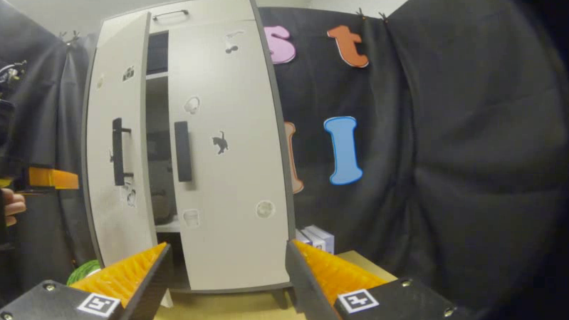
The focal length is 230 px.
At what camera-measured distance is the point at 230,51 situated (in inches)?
20.16

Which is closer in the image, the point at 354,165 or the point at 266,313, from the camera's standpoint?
the point at 266,313

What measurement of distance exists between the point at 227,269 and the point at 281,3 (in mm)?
2589

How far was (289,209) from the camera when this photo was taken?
522 mm

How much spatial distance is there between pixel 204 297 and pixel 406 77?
4.650 feet

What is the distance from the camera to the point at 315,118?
935mm

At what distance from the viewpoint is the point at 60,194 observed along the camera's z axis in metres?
0.585

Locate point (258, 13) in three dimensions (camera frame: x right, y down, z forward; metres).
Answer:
(-0.049, -0.500, 0.561)

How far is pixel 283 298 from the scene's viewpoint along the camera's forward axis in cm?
56.9

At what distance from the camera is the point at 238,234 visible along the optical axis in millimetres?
498

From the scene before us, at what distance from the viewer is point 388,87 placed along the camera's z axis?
100.6 cm

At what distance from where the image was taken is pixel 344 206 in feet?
3.195

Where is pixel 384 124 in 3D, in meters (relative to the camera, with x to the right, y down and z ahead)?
(0.481, -0.179, 1.001)

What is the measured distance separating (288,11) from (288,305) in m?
1.375

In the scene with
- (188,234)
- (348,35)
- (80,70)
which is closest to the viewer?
(188,234)

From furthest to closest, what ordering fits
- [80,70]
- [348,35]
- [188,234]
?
[348,35] → [80,70] → [188,234]

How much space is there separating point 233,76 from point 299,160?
0.505 meters

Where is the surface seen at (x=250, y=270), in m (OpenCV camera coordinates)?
(-0.068, 0.309, 0.500)

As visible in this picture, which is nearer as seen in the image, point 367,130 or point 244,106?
point 244,106

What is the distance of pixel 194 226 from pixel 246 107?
34.0cm

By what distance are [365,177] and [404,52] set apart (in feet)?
2.579

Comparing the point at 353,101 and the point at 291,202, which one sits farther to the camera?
the point at 353,101

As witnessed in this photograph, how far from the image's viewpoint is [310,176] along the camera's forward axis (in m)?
0.935
